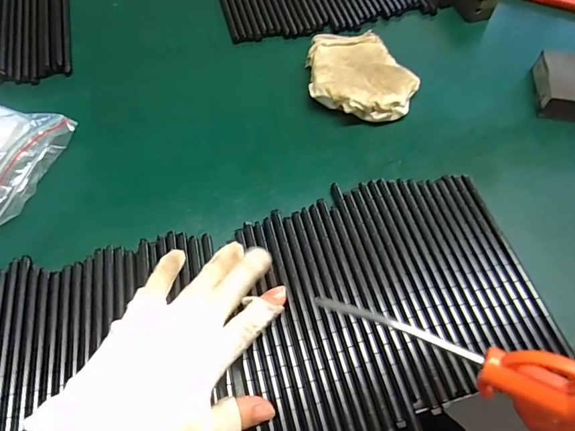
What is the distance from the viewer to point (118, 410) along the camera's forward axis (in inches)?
9.01

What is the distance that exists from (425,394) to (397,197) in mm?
152

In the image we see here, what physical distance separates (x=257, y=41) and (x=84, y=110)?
0.636 ft

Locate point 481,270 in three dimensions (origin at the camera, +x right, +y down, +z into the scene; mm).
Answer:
(147, 41, 310)

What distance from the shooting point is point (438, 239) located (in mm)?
323

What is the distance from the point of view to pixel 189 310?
279mm

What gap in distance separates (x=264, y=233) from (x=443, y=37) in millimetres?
320

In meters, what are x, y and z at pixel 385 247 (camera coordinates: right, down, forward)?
(0.076, 0.025, 0.318)

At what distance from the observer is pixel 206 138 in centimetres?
38.5

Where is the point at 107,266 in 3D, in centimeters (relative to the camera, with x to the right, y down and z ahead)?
(-13.7, 3.9, 31.3)

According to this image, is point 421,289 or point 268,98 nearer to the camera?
point 421,289

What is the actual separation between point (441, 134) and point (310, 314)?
0.722ft

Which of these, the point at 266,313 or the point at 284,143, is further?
the point at 284,143

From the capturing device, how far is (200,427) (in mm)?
232

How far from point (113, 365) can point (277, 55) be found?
13.22 inches

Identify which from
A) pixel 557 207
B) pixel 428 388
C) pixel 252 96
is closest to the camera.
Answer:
pixel 428 388

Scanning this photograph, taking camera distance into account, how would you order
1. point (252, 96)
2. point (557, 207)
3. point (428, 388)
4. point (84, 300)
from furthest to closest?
point (252, 96) → point (557, 207) → point (84, 300) → point (428, 388)

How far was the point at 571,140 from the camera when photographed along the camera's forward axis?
38.2 cm

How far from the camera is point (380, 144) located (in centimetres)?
37.9

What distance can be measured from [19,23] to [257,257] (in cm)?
37.6

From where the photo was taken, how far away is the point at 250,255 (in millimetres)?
303

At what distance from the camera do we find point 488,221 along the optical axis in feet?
1.08
